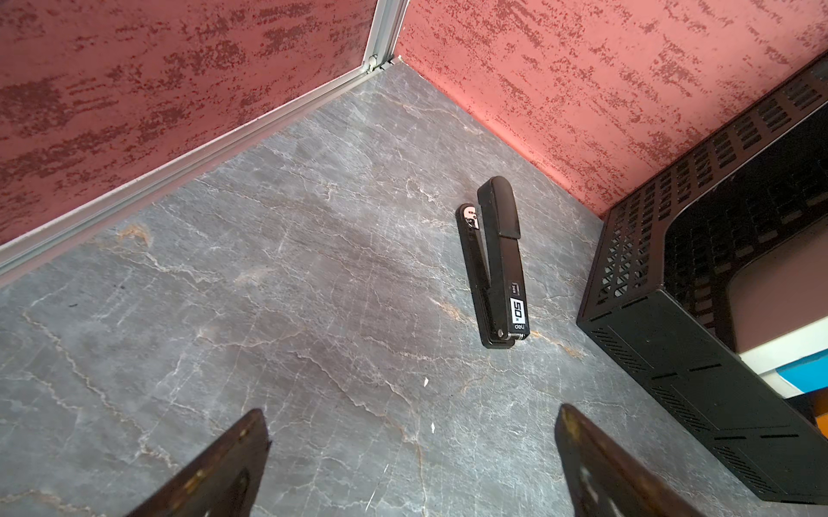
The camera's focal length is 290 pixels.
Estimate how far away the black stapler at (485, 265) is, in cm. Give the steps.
True size ≈ 5.3 cm
Edges: (466, 269), (520, 258)
Apparent size = sqrt((520 - 466)^2 + (269 - 258)^2) = 55 px
Distance = focal length * true size / apparent size = 290 * 5.3 / 55 = 27.9 cm
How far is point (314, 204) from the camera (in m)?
0.259
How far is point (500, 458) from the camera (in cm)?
21.8
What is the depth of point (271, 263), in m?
0.220
